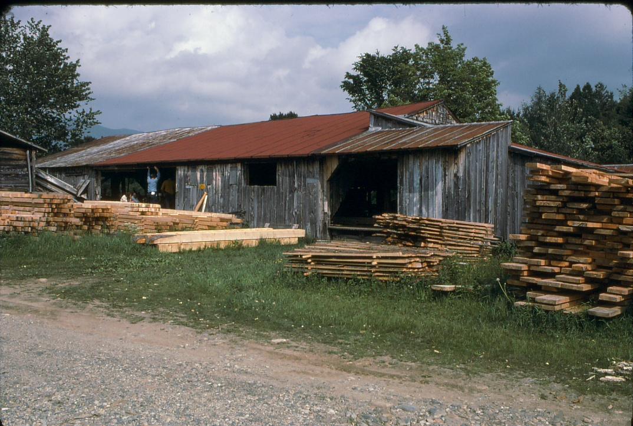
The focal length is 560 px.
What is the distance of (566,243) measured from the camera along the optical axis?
8.26 meters

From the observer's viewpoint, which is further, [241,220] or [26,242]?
[241,220]

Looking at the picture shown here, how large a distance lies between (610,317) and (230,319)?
5.18 m

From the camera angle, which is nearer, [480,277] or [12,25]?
[480,277]

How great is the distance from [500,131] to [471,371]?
11881 mm

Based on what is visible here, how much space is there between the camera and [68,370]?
5516 mm

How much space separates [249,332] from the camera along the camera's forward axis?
753cm

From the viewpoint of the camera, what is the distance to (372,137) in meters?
19.3

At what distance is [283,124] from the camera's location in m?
27.0

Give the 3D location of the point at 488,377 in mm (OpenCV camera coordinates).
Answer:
(1755, 1677, 5762)

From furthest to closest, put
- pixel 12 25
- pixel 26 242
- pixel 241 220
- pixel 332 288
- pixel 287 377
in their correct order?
pixel 12 25
pixel 241 220
pixel 26 242
pixel 332 288
pixel 287 377

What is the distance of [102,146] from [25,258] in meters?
23.9

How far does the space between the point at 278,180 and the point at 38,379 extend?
1537 centimetres

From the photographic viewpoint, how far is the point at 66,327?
7613 millimetres

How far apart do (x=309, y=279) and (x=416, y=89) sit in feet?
108

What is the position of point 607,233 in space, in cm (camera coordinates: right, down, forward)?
(401, 29, 776)

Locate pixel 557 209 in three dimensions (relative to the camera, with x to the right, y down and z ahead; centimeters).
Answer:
(355, -5, 831)

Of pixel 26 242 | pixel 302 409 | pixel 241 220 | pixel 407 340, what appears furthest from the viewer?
pixel 241 220

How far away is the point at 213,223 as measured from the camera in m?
18.2

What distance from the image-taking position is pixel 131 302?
9.23 metres

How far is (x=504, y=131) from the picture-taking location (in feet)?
54.6

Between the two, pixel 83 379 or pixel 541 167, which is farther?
pixel 541 167

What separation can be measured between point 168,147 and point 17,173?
6.77 metres
